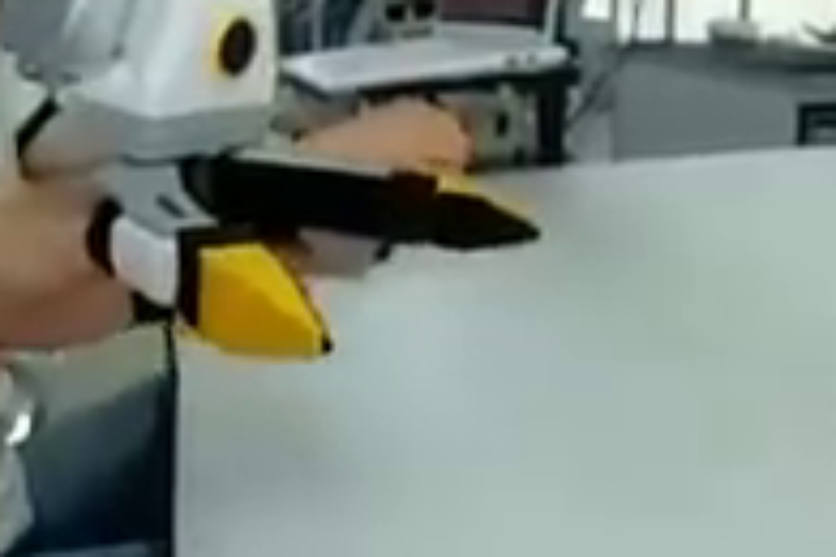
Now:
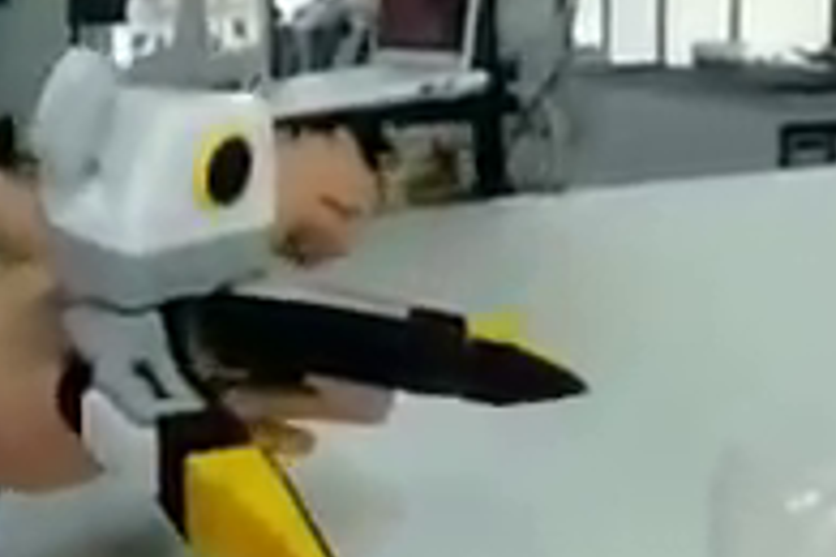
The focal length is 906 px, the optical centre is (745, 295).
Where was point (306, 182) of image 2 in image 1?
[412, 143]
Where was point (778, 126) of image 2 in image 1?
[796, 104]
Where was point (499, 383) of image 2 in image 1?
moved
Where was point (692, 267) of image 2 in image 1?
[768, 231]
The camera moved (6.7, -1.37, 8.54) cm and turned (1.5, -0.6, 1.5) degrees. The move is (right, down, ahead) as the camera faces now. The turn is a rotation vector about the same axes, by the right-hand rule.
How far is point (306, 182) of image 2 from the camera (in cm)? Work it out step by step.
Same point in image 1: (412, 143)
Lens distortion: too large to triangulate
Estimated depth ≈ 65.8 cm
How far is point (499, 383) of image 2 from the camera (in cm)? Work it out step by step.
Same point in image 1: it moved, so can't triangulate
Estimated depth ≈ 31.7 cm
